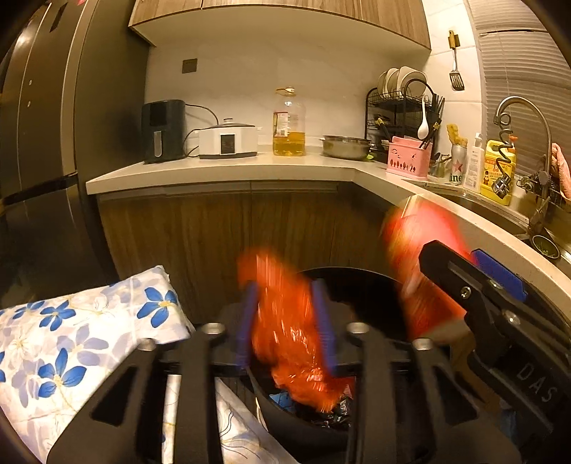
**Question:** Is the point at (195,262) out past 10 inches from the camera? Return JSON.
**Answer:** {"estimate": true}

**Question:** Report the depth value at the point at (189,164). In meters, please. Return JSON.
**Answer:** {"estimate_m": 0.726}

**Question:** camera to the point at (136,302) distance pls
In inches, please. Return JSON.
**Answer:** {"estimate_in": 12.2}

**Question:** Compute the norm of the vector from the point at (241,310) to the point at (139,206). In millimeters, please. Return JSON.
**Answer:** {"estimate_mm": 752}

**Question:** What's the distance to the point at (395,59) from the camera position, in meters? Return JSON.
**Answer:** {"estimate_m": 0.980}

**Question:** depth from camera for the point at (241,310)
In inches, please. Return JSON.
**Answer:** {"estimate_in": 3.8}

